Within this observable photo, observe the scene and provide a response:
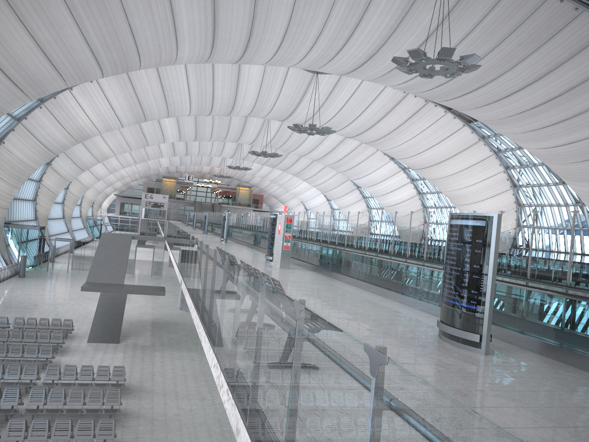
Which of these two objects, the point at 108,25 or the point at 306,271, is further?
the point at 108,25

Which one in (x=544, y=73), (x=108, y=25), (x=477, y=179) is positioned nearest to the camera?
(x=108, y=25)

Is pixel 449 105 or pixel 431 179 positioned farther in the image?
pixel 431 179

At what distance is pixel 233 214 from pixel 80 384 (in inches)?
1202

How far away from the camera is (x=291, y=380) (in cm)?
266

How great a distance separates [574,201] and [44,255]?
158ft

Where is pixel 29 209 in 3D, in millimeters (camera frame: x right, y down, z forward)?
(-29236, -1299, 56179)

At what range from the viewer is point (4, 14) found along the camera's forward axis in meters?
21.9

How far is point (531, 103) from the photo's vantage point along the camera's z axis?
32.8 meters

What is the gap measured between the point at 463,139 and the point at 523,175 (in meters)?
6.77

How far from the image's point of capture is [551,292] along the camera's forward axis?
23.5 ft

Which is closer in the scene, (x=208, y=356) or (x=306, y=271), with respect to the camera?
(x=208, y=356)

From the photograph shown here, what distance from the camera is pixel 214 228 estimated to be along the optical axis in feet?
156

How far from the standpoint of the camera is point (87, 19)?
934 inches

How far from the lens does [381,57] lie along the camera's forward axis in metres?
30.7

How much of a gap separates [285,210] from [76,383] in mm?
9292

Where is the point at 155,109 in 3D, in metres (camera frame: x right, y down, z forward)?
(-12.16, -9.75, 44.47)

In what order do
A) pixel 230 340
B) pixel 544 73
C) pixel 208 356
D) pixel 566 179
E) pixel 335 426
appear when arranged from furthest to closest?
pixel 566 179 → pixel 544 73 → pixel 208 356 → pixel 230 340 → pixel 335 426

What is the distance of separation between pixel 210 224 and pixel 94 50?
26982 mm

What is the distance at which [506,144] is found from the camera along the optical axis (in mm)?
46110

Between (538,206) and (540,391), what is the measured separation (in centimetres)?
4854

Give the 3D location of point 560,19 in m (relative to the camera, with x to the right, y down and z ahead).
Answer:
(13.98, -10.59, 26.80)

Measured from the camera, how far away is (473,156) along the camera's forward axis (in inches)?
1943
